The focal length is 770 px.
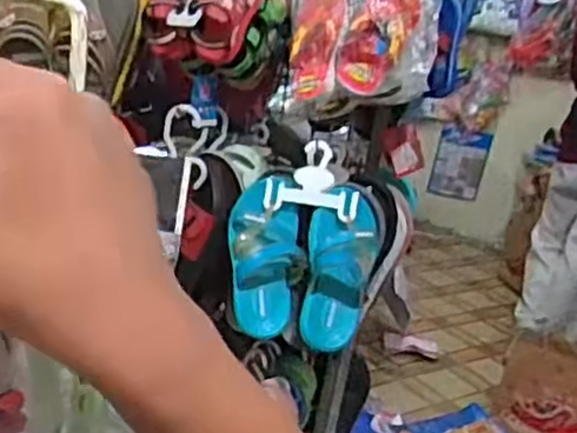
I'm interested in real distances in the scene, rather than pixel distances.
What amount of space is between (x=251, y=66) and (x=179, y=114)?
0.358ft

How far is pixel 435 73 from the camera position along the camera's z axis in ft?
3.260

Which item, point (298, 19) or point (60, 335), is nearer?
point (60, 335)

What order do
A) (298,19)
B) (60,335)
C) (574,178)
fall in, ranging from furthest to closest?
(574,178), (298,19), (60,335)

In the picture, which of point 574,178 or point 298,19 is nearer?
point 298,19

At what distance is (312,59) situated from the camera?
908 millimetres

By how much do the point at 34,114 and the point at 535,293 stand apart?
2.718 m

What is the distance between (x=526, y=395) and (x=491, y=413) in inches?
5.06

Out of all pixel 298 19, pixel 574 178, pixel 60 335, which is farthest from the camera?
pixel 574 178

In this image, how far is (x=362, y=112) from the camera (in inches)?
41.44

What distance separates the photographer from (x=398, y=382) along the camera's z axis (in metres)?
2.339

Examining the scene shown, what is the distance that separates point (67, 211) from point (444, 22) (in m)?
0.795

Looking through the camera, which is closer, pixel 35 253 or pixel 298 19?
pixel 35 253

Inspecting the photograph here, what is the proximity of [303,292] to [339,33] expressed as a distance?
303 millimetres

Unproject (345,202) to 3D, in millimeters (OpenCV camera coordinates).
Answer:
(67, -14, 940)

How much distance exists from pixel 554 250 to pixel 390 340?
0.640 meters

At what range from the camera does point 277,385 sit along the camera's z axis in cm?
108.1

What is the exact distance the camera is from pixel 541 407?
6.967ft

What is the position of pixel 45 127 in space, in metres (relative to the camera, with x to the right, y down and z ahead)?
(-0.080, -0.029, 0.252)

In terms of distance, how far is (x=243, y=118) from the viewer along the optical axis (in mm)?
1127

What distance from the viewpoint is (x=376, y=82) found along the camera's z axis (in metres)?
0.888

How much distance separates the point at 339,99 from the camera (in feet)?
3.117

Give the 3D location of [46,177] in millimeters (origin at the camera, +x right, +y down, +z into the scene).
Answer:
(-78, -13, 248)
